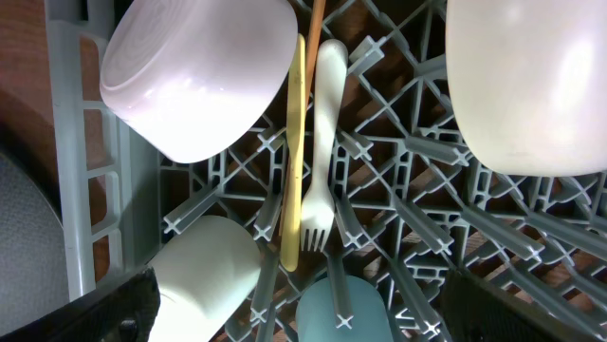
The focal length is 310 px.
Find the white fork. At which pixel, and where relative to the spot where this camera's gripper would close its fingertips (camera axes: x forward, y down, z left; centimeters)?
[322, 161], offset (14.1, -4.1, -1.7)

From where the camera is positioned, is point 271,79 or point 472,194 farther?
point 472,194

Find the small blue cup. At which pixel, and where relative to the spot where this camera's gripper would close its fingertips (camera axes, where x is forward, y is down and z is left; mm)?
[318,315], offset (130, 72, -13)

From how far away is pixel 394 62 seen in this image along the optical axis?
242mm

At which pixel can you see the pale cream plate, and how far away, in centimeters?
(531, 86), 12.7 centimeters

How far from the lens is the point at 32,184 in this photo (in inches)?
10.51

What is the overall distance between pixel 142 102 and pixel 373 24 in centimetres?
18.0

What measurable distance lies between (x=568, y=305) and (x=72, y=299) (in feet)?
1.096

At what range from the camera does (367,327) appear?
206 mm

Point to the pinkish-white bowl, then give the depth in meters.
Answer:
(200, 80), 0.137 meters

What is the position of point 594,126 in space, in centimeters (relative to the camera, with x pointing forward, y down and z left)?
(13.2, -1.9, -12.7)

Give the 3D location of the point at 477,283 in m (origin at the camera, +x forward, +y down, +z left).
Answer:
(0.080, 0.030, -0.046)

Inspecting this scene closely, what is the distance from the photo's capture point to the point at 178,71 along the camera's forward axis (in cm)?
13.5

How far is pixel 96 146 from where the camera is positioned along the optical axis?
0.883 ft

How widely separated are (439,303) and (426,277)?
0.030m

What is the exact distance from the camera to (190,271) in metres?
0.187

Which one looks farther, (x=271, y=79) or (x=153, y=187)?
(x=153, y=187)

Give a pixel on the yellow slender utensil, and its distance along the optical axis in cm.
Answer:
(295, 153), 21.5 cm

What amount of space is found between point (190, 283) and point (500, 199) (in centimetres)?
24.7

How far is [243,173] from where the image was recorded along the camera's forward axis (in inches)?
10.10

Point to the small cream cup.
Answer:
[204,276]

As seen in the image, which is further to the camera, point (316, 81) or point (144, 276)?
point (316, 81)

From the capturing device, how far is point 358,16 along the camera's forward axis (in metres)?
0.237
